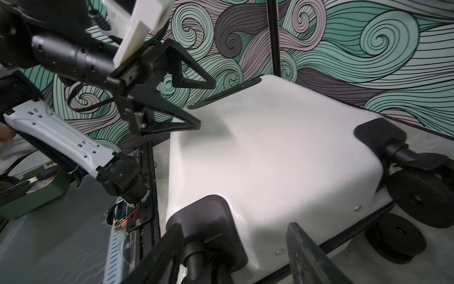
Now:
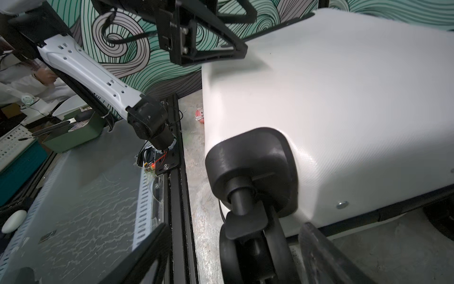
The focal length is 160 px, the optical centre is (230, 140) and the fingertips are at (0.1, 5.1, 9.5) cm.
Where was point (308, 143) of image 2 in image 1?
[245, 207]
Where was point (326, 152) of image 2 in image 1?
[259, 214]
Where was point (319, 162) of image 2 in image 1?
[252, 224]
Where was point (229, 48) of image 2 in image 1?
[185, 122]
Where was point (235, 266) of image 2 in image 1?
out of view
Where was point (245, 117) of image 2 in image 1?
[201, 184]
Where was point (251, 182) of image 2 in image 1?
[204, 245]
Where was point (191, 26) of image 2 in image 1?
[146, 110]
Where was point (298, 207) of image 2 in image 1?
[248, 259]
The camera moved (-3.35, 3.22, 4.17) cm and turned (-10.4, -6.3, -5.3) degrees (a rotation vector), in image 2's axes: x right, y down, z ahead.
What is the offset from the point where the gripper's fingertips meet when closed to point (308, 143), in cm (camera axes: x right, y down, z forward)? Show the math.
Match in image 1: (245, 207)
Lens distortion: small
With the camera's turn undone = (245, 207) rotated by (10.4, 6.3, 5.3) degrees = (257, 177)
Shift in x = 257 − 308 = -51 px
Pixels from centre = 257 − 230 = 27 px
Depth = (focal length × move right − pixels from centre × move ahead) ÷ shift = (160 × (-3.35) − 27 × 4.17) ÷ (-51) = (-536 − 112.59) ÷ (-51) = -648.59 ÷ (-51) = 12.7 cm
Right of the camera = (x − centre x) × depth ÷ focal length = (308 − 230) × 12.7 ÷ 160 = 6.2 cm
Down from the camera = (y − centre y) × depth ÷ focal length = (143 − 140) × 12.7 ÷ 160 = 0.2 cm
Offset = (right, down, depth) − fingertips = (6.2, 0.2, 12.7) − (0.1, 5.1, 9.5) = (6.1, -4.9, 3.2) cm
Between the fingers? no
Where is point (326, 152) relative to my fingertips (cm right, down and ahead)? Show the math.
Match in image 1: (259, 214)
Lens distortion: small
With the camera's turn undone = (259, 214) rotated by (10.4, 6.3, 5.3) degrees = (270, 185)
Shift in x = 270 − 326 = -56 px
Pixels from centre = 270 − 230 = 40 px
Depth = (focal length × move right − pixels from centre × move ahead) ÷ shift = (160 × (-3.35) − 40 × 4.17) ÷ (-56) = (-536 − 166.8) ÷ (-56) = -702.8 ÷ (-56) = 12.5 cm
Right of the camera = (x − centre x) × depth ÷ focal length = (326 − 230) × 12.5 ÷ 160 = 7.5 cm
Down from the camera = (y − centre y) × depth ÷ focal length = (152 − 140) × 12.5 ÷ 160 = 0.9 cm
Offset = (right, down, depth) − fingertips = (7.5, 0.9, 12.5) − (0.1, 5.1, 9.5) = (7.4, -4.2, 3.0) cm
Between the fingers? no
